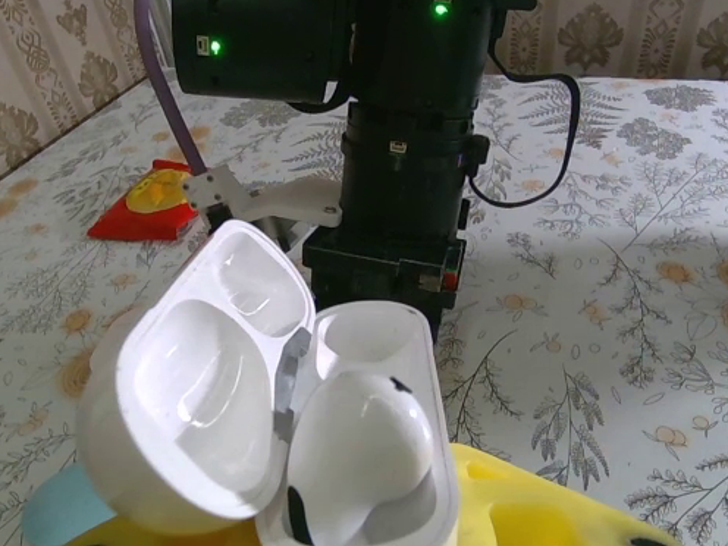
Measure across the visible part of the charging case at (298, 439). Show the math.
True size ≈ 4.6 cm
Edges: (104, 338), (456, 521)
Size in the image = √((456 - 104)² + (521 - 338)²) = 397 px
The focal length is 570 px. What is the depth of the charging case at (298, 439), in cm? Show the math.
Distance = focal length · true size / size in the image = 570 · 4.6 / 397 = 6.6 cm
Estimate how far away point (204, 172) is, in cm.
26.7
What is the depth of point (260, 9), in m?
0.21
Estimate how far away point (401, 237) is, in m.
0.25
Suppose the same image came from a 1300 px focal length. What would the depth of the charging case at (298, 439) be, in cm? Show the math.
Distance = focal length · true size / size in the image = 1300 · 4.6 / 397 = 15.1 cm
